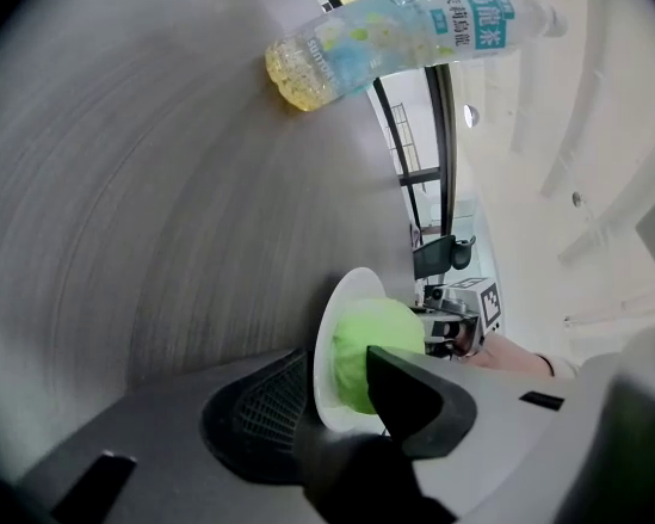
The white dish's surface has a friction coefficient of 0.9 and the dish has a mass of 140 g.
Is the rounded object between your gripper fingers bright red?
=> No, it's light green
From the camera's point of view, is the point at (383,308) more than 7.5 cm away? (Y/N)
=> Y
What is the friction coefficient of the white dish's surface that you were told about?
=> 0.9
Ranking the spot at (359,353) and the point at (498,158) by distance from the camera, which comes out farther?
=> the point at (498,158)
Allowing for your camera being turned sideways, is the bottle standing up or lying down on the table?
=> Standing upright
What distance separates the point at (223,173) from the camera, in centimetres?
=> 6.5 cm
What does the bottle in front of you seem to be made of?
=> Clear plastic
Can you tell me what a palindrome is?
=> A palindrome is a word or phrase that reads the same forwards and backwards, such as 'level'.
